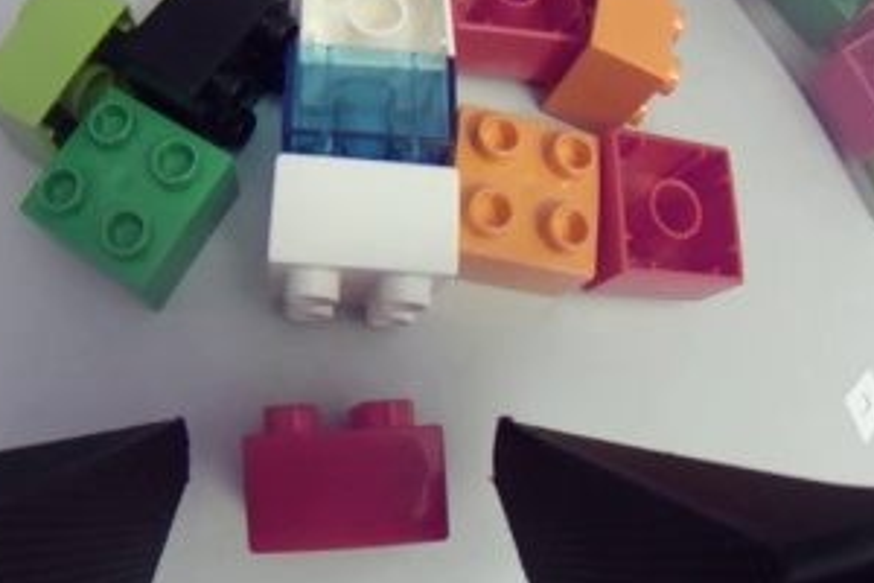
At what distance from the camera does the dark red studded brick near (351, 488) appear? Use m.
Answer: approximately 0.099 m
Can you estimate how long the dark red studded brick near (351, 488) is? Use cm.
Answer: approximately 3.1 cm
